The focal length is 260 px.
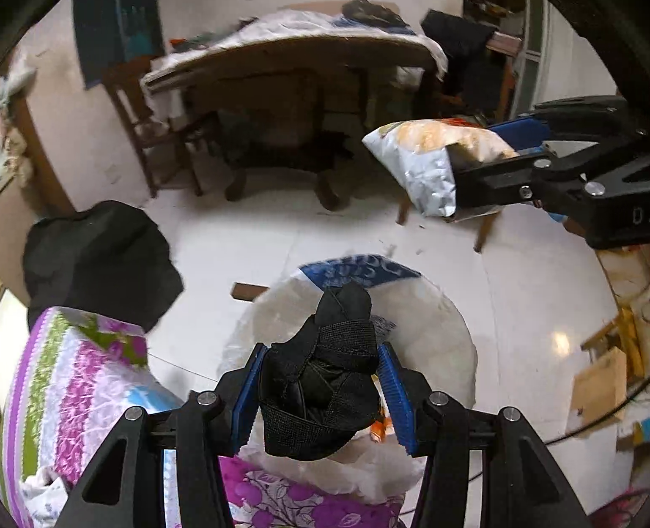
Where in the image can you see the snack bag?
[426,162]

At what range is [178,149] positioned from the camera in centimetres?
105.6

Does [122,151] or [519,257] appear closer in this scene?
[519,257]

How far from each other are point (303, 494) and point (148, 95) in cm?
94.8

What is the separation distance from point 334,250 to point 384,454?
0.806m

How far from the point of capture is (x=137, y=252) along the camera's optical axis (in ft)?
2.912

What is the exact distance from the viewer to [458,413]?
0.061 m

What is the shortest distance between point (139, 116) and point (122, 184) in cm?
41.4

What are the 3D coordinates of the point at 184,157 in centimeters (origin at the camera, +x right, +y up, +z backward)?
(-71.0, 55.6, -110.5)

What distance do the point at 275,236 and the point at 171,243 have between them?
515 mm

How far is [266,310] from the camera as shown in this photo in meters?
0.259

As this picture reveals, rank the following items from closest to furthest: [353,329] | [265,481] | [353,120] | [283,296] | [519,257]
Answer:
[353,329] < [265,481] < [283,296] < [519,257] < [353,120]

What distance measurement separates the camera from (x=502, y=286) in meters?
0.808

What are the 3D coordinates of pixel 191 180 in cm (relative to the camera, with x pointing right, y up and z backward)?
(-71.2, 45.9, -121.5)

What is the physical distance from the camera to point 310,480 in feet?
0.451

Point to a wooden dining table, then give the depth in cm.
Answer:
[289,65], 45.6 cm

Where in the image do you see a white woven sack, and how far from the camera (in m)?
[434,332], 0.257 m

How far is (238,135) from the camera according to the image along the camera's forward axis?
1.308 m

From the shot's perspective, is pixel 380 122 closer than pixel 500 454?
No

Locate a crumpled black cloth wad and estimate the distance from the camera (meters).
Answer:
(324,373), 0.095 meters

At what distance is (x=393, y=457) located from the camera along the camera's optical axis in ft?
0.543
